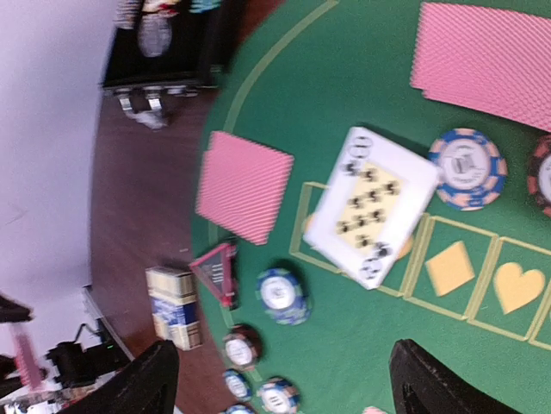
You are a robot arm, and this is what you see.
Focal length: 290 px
<question>Looking at this photo, what's the depth of pixel x=459, y=63 (m)? Number only.</question>
<answer>0.140</answer>
<question>Which has the lower depth value, pixel x=507, y=222 or pixel x=54, y=214?</question>
<answer>pixel x=507, y=222</answer>
<question>Figure out whether pixel x=499, y=100 or pixel x=321, y=166 is nearer the camera.</question>
<answer>pixel x=499, y=100</answer>
<question>How far apart are pixel x=473, y=359 and pixel x=459, y=63 in real space, point to point (m)? Number only.</question>
<answer>0.184</answer>
